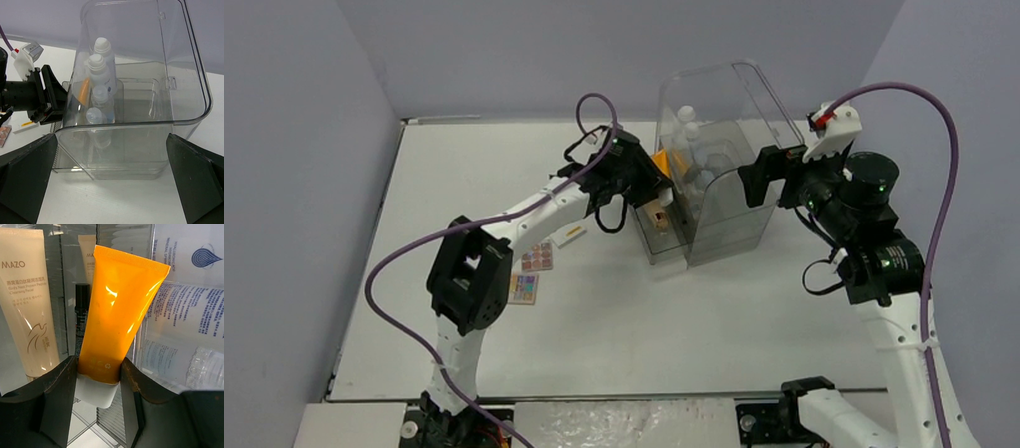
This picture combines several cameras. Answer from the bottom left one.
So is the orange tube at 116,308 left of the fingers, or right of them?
right

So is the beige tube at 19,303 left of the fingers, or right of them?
left

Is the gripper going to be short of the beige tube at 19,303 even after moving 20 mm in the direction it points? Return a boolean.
true

